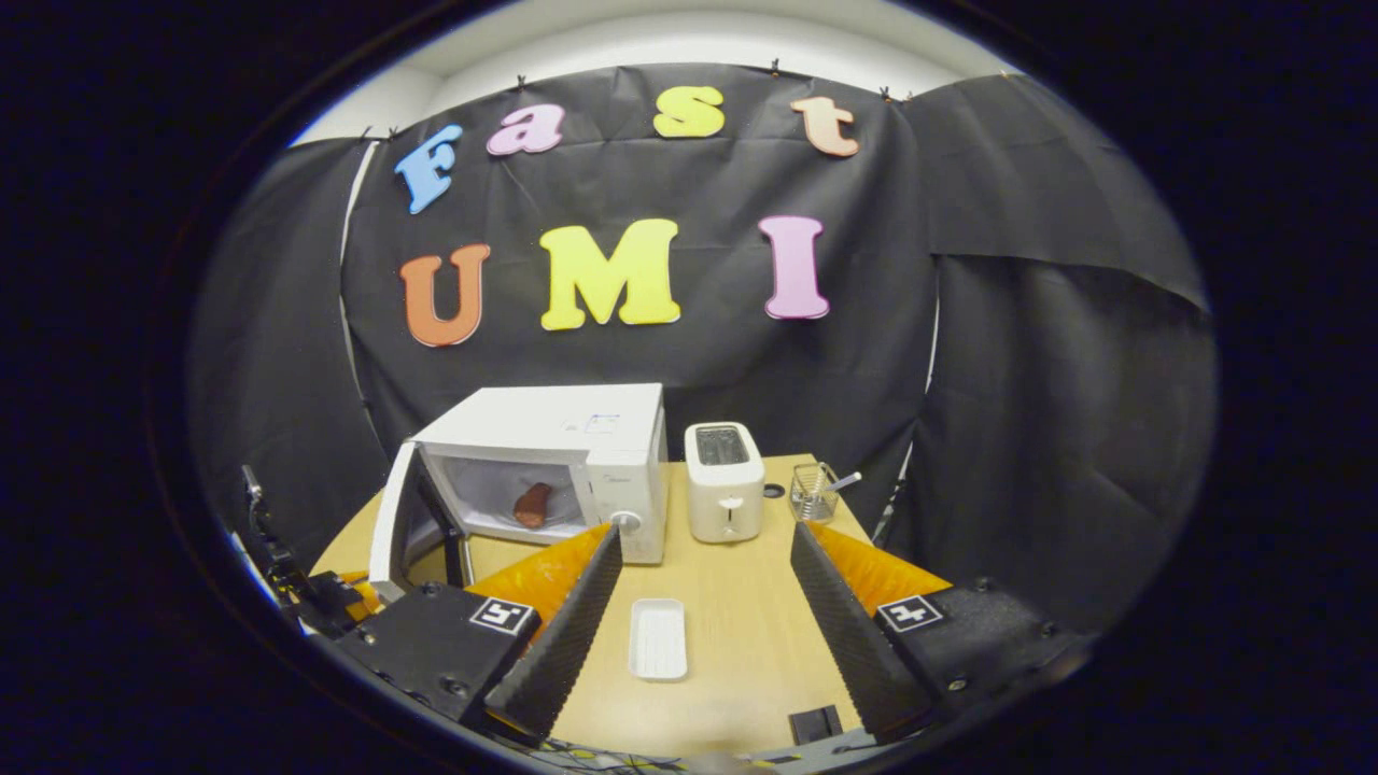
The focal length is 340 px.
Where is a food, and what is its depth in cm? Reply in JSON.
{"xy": [529, 509], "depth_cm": 55.6}
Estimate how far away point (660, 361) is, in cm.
87.9
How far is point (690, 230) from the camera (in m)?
0.781
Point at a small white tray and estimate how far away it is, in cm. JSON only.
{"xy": [658, 652], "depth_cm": 33.0}
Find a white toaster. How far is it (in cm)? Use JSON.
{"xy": [725, 464], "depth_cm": 57.2}
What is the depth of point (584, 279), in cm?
80.0
